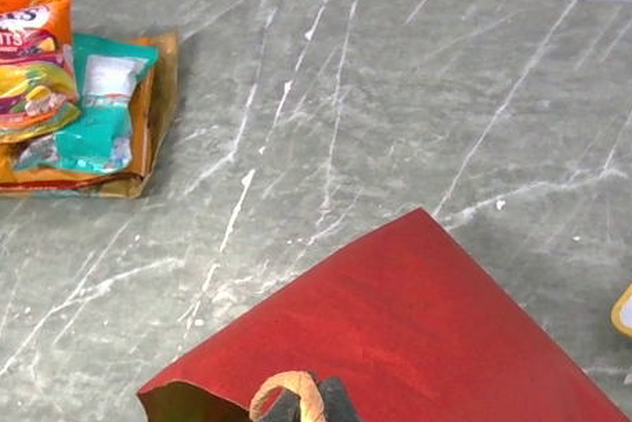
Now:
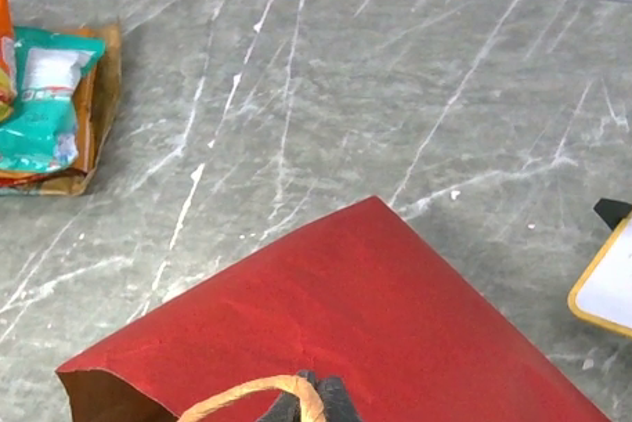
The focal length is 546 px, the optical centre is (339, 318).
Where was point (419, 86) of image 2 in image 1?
[467, 95]
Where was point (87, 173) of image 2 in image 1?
[144, 177]
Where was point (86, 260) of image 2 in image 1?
[141, 261]
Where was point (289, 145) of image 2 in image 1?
[337, 153]
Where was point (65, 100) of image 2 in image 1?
[123, 106]
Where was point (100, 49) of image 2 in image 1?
[153, 56]
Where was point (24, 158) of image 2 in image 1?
[81, 159]
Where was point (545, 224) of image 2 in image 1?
[591, 237]
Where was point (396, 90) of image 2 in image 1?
[444, 99]
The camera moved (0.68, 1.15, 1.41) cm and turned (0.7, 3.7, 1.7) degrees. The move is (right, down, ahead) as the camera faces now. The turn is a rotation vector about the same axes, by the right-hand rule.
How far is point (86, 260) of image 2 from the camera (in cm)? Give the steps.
Match in image 1: (141, 261)
Lens distortion: small
Corrected for the turn = (141, 261) rotated by (-0.7, -3.7, -1.7) degrees = (99, 273)
Shift in x = 99 − 86 = 13 px
Pixels from centre = 99 − 339 = -240 px
Depth = (focal length × move right − pixels from centre × move ahead) / shift = (546 × 0.68 − (-240) × 1.41) / 13 = (371.28 − (-338.4)) / 13 = 709.68 / 13 = 54.6 cm
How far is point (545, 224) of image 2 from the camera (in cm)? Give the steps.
Match in image 1: (591, 237)
Lens distortion: small
Corrected for the turn = (591, 237) rotated by (-0.7, -3.7, -1.7) degrees = (547, 239)
Shift in y = 239 − 224 = 15 px
Pixels from centre = 239 − 318 = -79 px
Depth = (focal length × move down − pixels from centre × move ahead) / shift = (546 × 1.15 − (-79) × 1.41) / 15 = (627.9 − (-111.39)) / 15 = 739.29 / 15 = 49.3 cm
